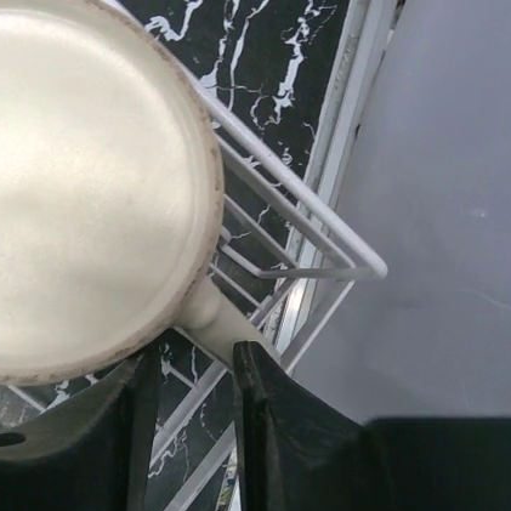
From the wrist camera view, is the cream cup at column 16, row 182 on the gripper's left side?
Yep.
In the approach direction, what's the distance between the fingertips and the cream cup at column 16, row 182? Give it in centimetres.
Close to 1.5 cm.
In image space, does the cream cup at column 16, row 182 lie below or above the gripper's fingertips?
In the image, the cream cup at column 16, row 182 is above the gripper's fingertips.
